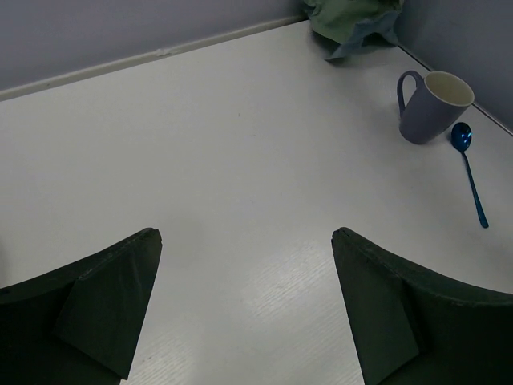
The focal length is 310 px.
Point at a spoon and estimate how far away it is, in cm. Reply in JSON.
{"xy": [462, 132], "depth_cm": 55.9}
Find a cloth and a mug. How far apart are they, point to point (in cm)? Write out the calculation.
Cloth: at (348, 22), depth ≈ 67.2 cm
Mug: at (447, 91), depth ≈ 52.1 cm
Offset in the image plane ≈ 23.6 cm
Depth offset = 67.2 - 52.1 = 15.1 cm
Distance = sqrt(offset in the image plane^2 + depth offset^2) = sqrt(23.6^2 + 15.1^2) = 28.0 cm
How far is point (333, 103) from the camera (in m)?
0.586
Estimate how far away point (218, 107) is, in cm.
54.0
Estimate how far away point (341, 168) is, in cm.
50.3
